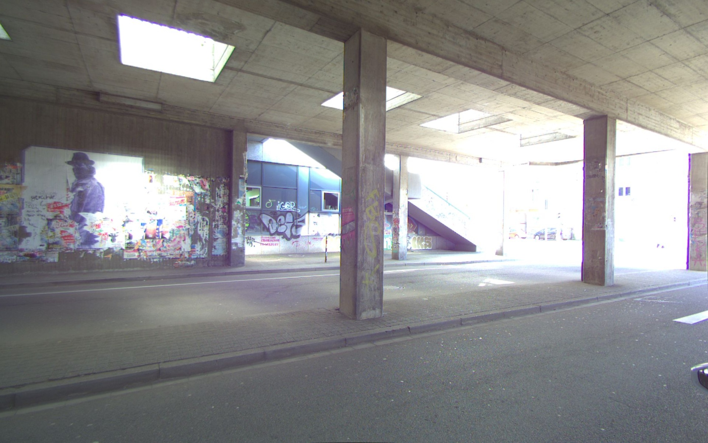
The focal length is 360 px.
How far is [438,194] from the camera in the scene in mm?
19649

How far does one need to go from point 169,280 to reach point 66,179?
417 centimetres

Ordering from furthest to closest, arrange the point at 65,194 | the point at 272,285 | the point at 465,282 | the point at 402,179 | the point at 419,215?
the point at 419,215
the point at 402,179
the point at 65,194
the point at 465,282
the point at 272,285

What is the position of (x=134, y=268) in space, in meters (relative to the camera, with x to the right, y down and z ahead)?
(-6.60, 1.25, 10.78)

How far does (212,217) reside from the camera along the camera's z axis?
12.1 metres

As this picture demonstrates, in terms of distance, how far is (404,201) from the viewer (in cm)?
1892

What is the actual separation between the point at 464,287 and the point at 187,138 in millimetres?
9493

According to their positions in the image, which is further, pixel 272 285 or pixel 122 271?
pixel 122 271

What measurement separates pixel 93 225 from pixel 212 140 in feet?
13.7

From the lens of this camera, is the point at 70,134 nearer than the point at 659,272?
Yes

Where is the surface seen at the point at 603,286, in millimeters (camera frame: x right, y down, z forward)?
(5718, 1380, 8405)

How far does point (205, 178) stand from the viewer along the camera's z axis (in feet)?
39.2

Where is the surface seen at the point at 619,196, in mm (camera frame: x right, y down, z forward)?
(31259, -3151, 43222)

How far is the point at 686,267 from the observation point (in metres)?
12.6

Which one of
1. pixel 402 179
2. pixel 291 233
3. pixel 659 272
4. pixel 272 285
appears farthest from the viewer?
pixel 291 233

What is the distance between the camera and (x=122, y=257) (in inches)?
424

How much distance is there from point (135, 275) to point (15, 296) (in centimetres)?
287

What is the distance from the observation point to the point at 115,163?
10679 mm

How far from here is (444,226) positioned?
20.4m

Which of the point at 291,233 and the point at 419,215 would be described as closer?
the point at 291,233

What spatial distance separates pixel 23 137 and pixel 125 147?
2.27 metres

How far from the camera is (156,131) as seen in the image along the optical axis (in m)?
11.2

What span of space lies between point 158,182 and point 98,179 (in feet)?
4.97
